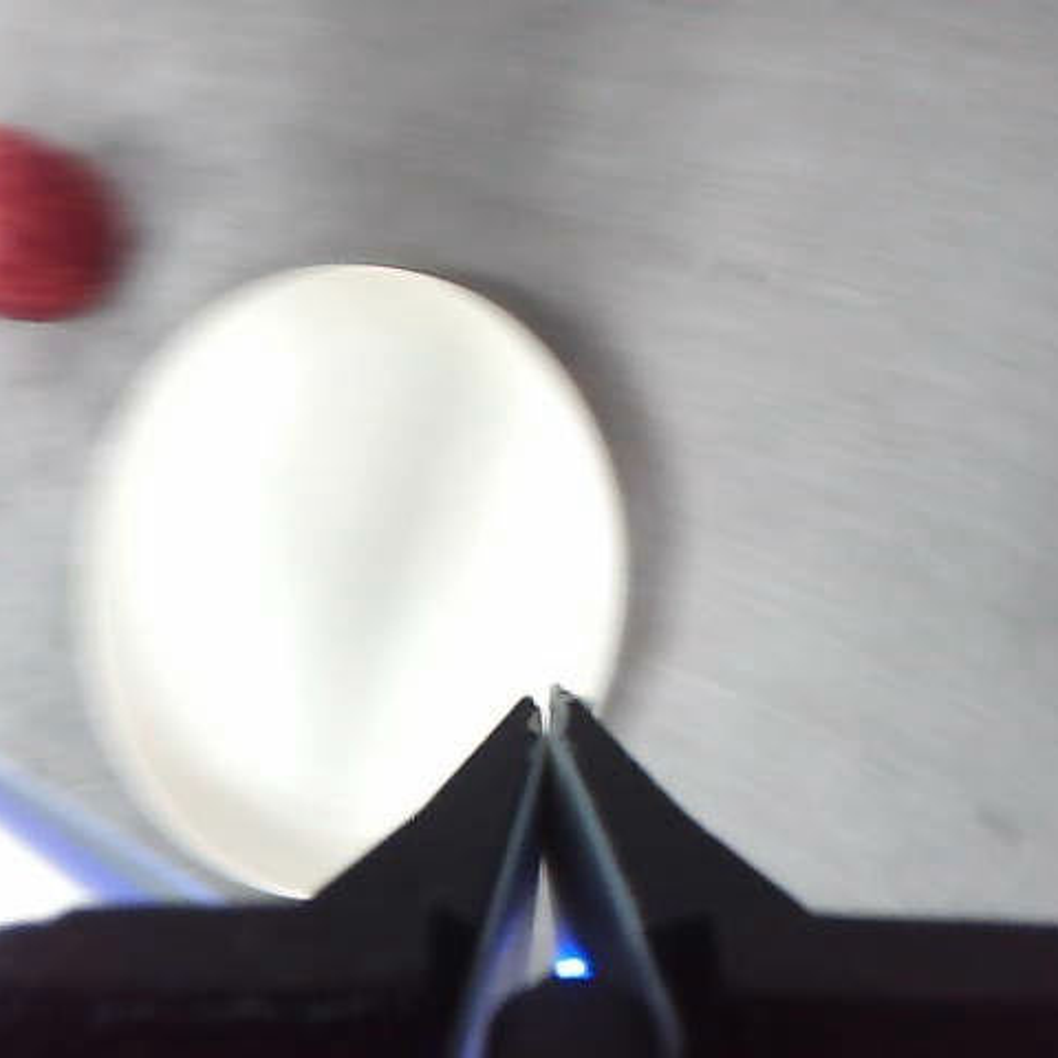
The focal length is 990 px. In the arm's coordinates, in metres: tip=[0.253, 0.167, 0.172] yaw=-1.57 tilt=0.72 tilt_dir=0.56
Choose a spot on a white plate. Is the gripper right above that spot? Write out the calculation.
White plate: at (353, 534)
Going straight down, the gripper lands at: (795, 736)
Gap right in the image ≈ -0.148 m
Gap up in the image ≈ 0.067 m
Image right, in the arm's axes = (cos(yaw), sin(yaw)) = (cos(-1.57), sin(-1.57)) = (0.001, -1.000)
Image up, in the arm's axes = (-sin(yaw), cos(yaw)) = (1.000, 0.001)
Move = gap right * image right + gap up * image up = -0.148 * (0.001, -1.000) + 0.067 * (1.000, 0.001) = (0.067, 0.148) m
Target = tip + move = (0.253, 0.167) + (0.067, 0.148) = (0.320, 0.315) m
Length of the move = sqrt(0.067^2 + 0.148^2) = 0.162 m
Lined up (within 0.02 m)? 0.162 >= 0.02, so no
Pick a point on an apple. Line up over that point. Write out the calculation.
Apple: at (1, 219)
Going straight down, the gripper lands at: (795, 736)
Gap right in the image ≈ -0.261 m
Gap up in the image ≈ 0.177 m
Image right, in the arm's axes = (cos(yaw), sin(yaw)) = (cos(-1.57), sin(-1.57)) = (0.001, -1.000)
Image up, in the arm's axes = (-sin(yaw), cos(yaw)) = (1.000, 0.001)
Move = gap right * image right + gap up * image up = -0.261 * (0.001, -1.000) + 0.177 * (1.000, 0.001) = (0.177, 0.261) m
Target = tip + move = (0.253, 0.167) + (0.177, 0.261) = (0.430, 0.428) m
Length of the move = sqrt(0.177^2 + 0.261^2) = 0.315 m
Lined up before moving (within 0.02 m)? 0.315 >= 0.02, so no
